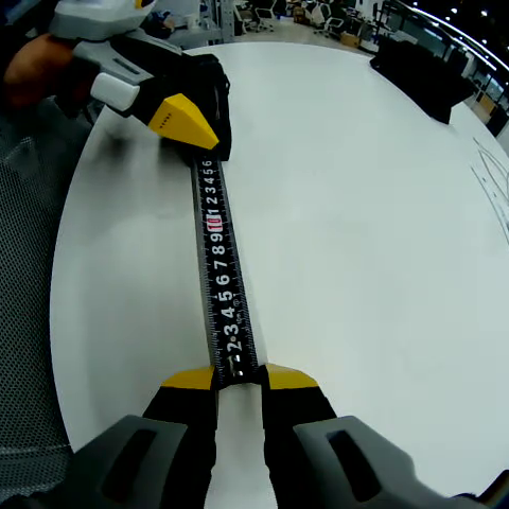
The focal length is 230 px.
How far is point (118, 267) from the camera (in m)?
0.151
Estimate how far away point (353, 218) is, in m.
0.155
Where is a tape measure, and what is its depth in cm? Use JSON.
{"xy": [226, 308], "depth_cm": 12.5}
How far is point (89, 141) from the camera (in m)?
0.217
